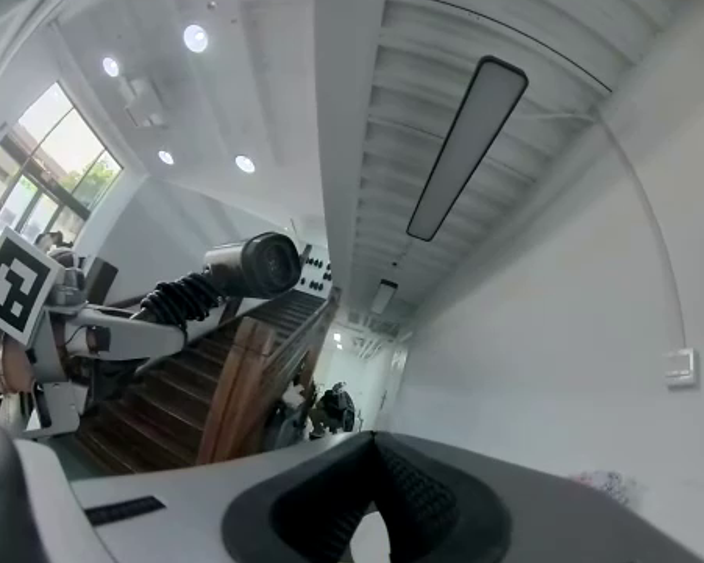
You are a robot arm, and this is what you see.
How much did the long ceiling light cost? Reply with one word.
Unknown
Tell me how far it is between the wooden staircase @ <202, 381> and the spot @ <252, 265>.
8.1 feet
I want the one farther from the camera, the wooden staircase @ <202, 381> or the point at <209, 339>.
the point at <209, 339>
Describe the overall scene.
This is a tilted, wide-angle view of a white indoor space with a dark wooden staircase and lights on the ceiling. A robotic arm with a dark cylindrical end reaches in from the left, near a window. Dark gripper parts are visible along the bottom edge.
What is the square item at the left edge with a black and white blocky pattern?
A printed fiducial marker
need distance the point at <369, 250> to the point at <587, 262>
7.4 feet
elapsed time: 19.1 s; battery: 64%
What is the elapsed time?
The elapsed time is 19.1 s.
